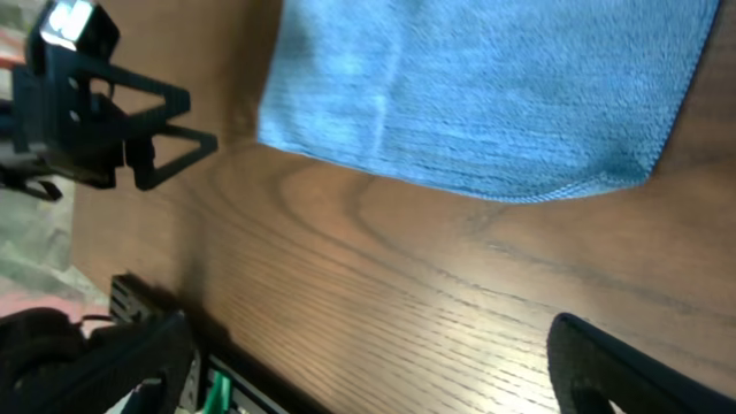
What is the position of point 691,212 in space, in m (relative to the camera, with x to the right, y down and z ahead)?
(0.133, 0.003, 0.151)

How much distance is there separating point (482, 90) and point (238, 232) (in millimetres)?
264

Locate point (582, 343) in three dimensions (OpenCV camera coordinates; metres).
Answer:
(0.048, 0.030, 0.081)

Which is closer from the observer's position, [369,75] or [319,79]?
[369,75]

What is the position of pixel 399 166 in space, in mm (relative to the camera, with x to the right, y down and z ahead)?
(22, -25, 236)

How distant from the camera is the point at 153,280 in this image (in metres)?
0.497

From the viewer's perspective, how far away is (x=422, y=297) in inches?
9.08

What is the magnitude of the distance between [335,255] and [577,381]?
0.209 metres

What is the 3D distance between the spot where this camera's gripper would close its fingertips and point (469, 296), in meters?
0.132

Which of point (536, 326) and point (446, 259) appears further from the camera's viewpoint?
point (446, 259)

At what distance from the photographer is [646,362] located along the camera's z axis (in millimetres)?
68

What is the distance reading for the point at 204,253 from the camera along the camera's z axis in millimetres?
409

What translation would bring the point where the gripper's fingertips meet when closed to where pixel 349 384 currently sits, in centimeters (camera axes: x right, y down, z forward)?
(-1.1, 9.4, 17.2)

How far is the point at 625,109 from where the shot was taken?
0.534ft

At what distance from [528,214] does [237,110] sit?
296mm

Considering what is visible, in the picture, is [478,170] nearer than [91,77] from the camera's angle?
Yes

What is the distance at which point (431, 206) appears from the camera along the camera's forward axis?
0.749 feet

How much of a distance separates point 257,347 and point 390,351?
15.4cm

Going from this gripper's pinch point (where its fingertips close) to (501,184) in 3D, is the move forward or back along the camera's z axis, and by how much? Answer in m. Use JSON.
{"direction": "forward", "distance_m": 0.099}

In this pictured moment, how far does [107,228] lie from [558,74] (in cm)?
70.1

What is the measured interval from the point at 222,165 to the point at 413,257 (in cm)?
24.7

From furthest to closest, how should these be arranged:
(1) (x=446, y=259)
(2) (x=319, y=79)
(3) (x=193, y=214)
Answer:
(3) (x=193, y=214), (2) (x=319, y=79), (1) (x=446, y=259)

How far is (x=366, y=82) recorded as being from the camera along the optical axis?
260 mm

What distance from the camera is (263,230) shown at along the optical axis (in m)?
0.339

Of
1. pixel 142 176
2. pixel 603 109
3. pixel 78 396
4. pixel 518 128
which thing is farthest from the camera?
pixel 142 176

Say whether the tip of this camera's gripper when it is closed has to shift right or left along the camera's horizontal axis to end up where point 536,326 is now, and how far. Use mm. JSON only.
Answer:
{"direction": "right", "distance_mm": 87}

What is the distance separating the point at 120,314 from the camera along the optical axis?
51.3cm
